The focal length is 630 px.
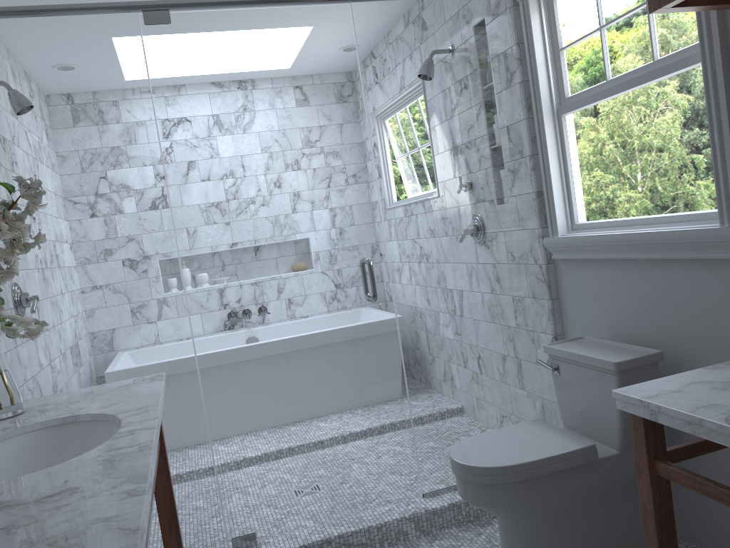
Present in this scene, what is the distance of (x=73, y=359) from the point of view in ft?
18.4

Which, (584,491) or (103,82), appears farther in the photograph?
(103,82)

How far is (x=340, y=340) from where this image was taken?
5.71m

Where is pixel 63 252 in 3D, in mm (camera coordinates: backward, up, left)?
(-6151, 205, 2930)

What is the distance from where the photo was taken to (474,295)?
567 centimetres

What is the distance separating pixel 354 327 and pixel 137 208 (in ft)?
8.89

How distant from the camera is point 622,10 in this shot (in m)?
13.6

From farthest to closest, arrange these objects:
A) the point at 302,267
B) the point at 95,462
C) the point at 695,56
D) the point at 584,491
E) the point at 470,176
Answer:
1. the point at 302,267
2. the point at 470,176
3. the point at 584,491
4. the point at 695,56
5. the point at 95,462

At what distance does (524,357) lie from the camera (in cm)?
533

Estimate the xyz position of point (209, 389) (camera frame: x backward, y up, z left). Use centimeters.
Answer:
(-541, -99, 133)

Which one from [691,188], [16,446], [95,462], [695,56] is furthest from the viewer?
[691,188]

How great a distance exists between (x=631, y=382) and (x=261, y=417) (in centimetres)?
385

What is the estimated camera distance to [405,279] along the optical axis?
646cm

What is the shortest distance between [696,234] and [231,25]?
578cm

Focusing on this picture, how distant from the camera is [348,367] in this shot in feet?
18.7

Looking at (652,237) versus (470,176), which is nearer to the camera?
(652,237)

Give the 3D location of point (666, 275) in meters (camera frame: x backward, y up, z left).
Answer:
(-2.17, 0.00, -1.04)

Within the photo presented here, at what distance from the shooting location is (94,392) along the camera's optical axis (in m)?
2.13

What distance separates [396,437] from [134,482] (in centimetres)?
421

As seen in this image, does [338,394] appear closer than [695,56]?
No

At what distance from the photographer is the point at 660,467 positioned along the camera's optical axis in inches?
62.8

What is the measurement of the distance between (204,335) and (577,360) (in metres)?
4.62

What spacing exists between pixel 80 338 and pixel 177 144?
2351 mm
